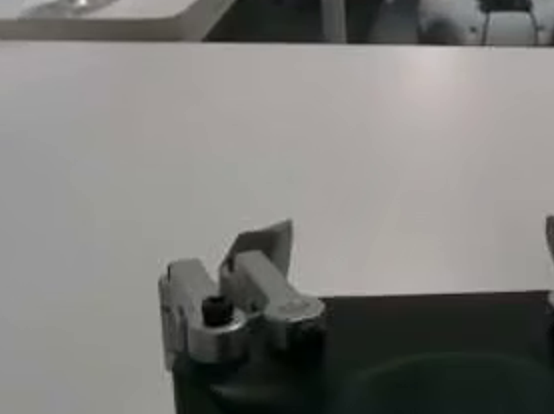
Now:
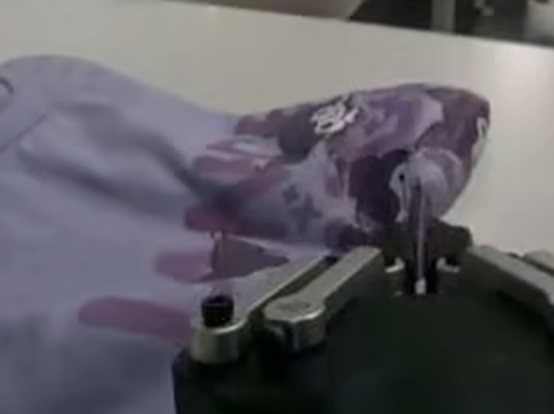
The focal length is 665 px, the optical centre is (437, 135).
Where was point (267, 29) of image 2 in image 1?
[114, 57]
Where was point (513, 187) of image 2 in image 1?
[287, 157]
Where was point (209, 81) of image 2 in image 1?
[61, 106]
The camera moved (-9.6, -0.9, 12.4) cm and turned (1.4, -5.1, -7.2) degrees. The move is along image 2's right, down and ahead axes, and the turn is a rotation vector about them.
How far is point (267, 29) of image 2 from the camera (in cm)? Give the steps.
In image 1: (114, 57)
Lens distortion: small
Without the rotation = (114, 57) rotated by (-1.4, 5.1, 7.2) degrees = (196, 41)
Parallax in x = 196 - 267 = -71 px
Pixels from centre = 196 - 437 = -241 px
Depth = (focal length × move right - pixels from centre × move ahead) / parallax = (665 × (-9.6) - (-241) × 12.4) / (-71) = (-6384 - (-2988.4)) / (-71) = -3395.6 / (-71) = 47.8 cm
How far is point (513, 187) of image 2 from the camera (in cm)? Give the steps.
In image 1: (287, 157)
Lens distortion: small
Without the rotation = (287, 157) rotated by (-1.4, 5.1, 7.2) degrees = (345, 158)
Parallax in x = 345 - 513 = -168 px
Pixels from centre = 345 - 437 = -92 px
Depth = (focal length × move right - pixels from centre × move ahead) / parallax = (665 × (-9.6) - (-92) × 12.4) / (-168) = (-6384 - (-1140.8)) / (-168) = -5243.2 / (-168) = 31.2 cm
